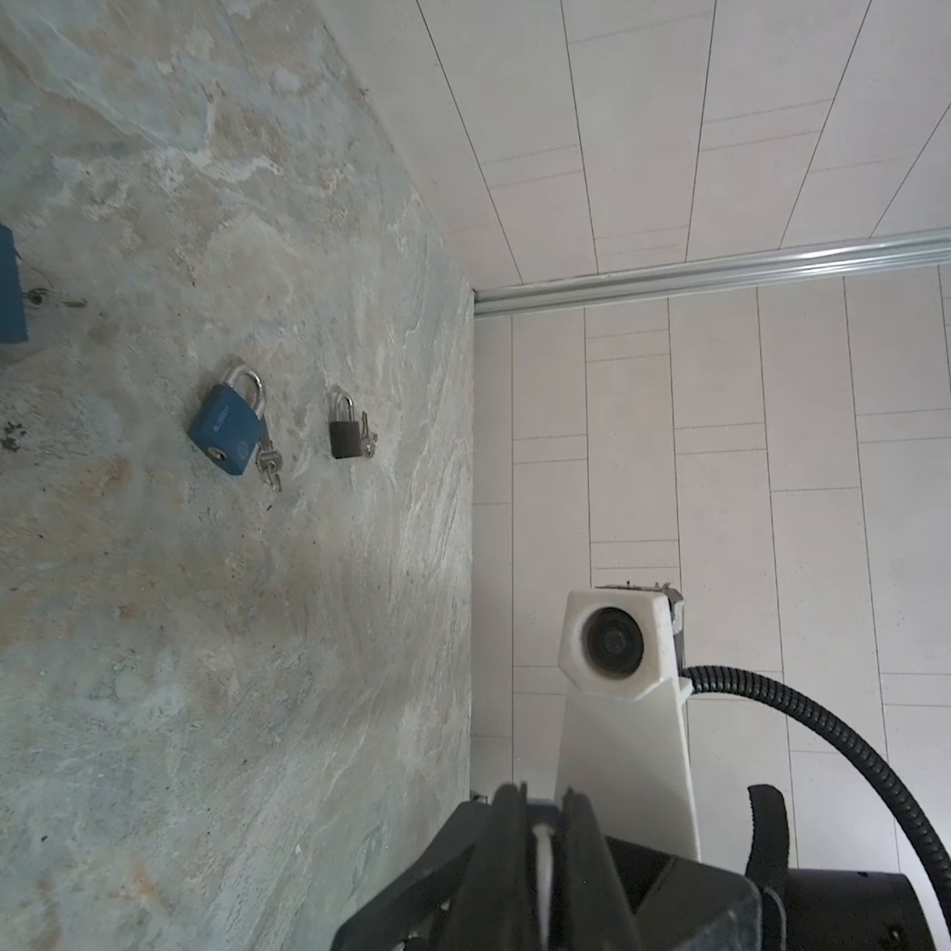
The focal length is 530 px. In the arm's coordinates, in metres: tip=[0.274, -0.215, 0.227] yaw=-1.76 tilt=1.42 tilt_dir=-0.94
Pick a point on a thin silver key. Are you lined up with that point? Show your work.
Thin silver key: at (542, 857)
Where the gripper would land if it went straight down: left of the picture
Gap right in the picture ~ -0.019 m, after correcting for the viewing angle (in raw pixels, the point is right of the landing spot)
Gap up in the picture ~ -0.002 m
Picture right, in the arm's axes = (cos(yaw), sin(yaw)) = (cos(-1.76), sin(-1.76)) = (-0.188, -0.982)
Picture up, in the arm's axes = (-sin(yaw), cos(yaw)) = (0.982, -0.188)
Move = gap right * picture right + gap up * picture up = -0.019 * (-0.188, -0.982) + (-0.002) * (0.982, -0.188) = (0.002, 0.019) m
Goal = tip + move = (0.274, -0.215) + (0.002, 0.019) = (0.276, -0.196) m
Distance to move = sqrt(0.002**2 + 0.019**2) = 0.019 m
Lined up (within 0.02 m)? 0.019 < 0.02, so yes
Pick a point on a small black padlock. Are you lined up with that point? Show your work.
Small black padlock: at (344, 437)
Where the gripper would land if it went straight down: left of the picture
Gap right in the picture ~ 0.246 m
Gap up in the picture ~ 0.212 m
Picture right, in the arm's axes = (cos(yaw), sin(yaw)) = (cos(-1.76), sin(-1.76)) = (-0.188, -0.982)
Picture up, in the arm's axes = (-sin(yaw), cos(yaw)) = (0.982, -0.188)
Move = gap right * picture right + gap up * picture up = 0.246 * (-0.188, -0.982) + 0.212 * (0.982, -0.188) = (0.162, -0.281) m
Goal = tip + move = (0.274, -0.215) + (0.162, -0.281) = (0.436, -0.496) m
Distance to move = sqrt(0.162**2 + (-0.281)**2) = 0.324 m
Lined up (within 0.02 m)? 0.324 >= 0.02, so no
